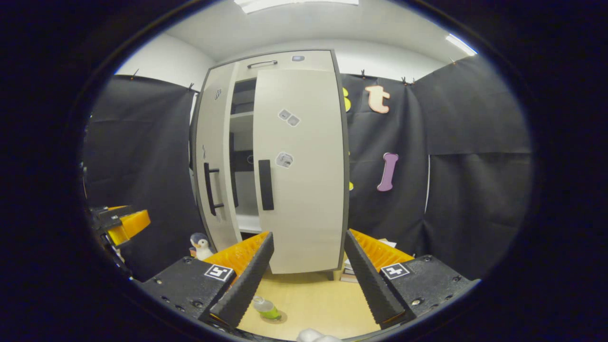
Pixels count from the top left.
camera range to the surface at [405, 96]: 865mm.
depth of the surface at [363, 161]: 961mm.
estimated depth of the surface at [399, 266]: 64mm.
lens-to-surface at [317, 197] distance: 428mm.
